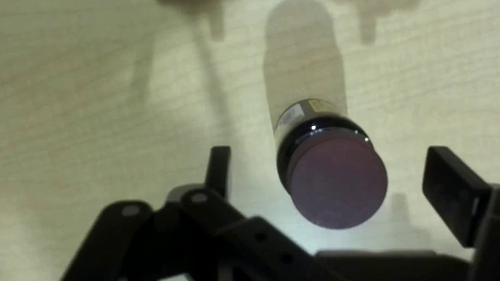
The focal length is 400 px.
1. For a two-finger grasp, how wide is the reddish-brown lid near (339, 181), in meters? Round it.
0.04 m
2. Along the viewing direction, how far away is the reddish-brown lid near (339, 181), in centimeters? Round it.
16 cm
